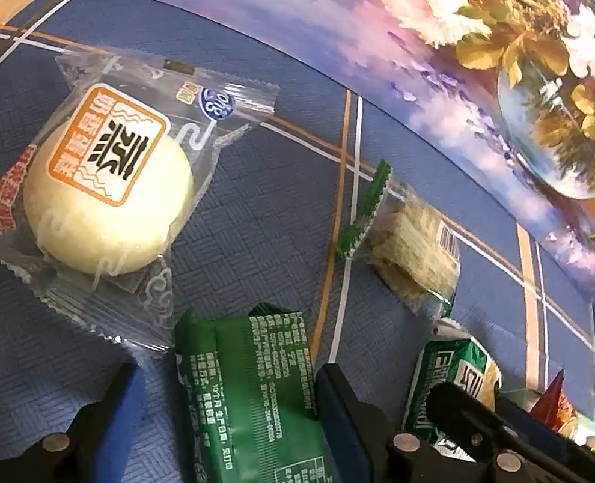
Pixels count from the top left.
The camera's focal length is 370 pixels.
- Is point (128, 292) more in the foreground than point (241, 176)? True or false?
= true
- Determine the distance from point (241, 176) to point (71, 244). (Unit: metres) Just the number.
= 0.090
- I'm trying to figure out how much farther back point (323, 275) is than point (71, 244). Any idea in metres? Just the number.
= 0.077
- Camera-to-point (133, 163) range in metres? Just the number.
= 0.093
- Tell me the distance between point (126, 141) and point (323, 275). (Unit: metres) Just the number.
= 0.104
